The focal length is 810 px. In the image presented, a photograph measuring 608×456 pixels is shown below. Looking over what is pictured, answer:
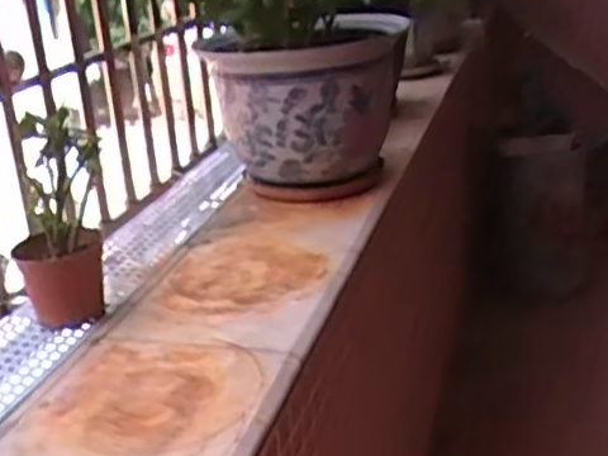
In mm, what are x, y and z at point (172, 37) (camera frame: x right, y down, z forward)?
(-330, -480, 2031)

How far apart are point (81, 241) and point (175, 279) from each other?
0.573ft

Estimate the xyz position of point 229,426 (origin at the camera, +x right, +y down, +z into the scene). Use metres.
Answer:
(-0.082, 0.219, 0.898)

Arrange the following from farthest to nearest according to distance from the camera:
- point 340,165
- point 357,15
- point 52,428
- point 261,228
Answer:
point 357,15 > point 340,165 > point 261,228 > point 52,428

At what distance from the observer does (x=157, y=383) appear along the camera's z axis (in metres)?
0.998

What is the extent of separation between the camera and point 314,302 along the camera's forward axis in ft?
3.868

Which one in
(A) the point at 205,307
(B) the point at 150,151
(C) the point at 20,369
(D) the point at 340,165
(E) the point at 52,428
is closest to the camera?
(E) the point at 52,428

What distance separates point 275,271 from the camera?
4.295 feet

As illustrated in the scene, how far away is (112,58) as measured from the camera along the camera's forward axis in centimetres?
164.4

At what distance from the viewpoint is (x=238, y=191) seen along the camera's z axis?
6.087 feet

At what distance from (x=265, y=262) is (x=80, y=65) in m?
0.520

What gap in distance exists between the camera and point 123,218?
1.709 m

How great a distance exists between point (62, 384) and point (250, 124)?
771 mm

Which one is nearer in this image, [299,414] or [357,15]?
[299,414]

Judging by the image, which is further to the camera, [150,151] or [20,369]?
[150,151]

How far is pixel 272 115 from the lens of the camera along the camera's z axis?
5.251 feet

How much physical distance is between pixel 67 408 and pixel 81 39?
2.777ft

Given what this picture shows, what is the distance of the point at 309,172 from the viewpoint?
5.406 feet

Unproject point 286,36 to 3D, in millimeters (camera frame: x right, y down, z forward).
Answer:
(-36, -406, 1717)

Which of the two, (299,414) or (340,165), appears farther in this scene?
(340,165)

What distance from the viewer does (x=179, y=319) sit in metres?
1.164

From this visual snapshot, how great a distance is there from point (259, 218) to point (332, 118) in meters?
0.252

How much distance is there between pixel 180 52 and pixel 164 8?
0.377ft
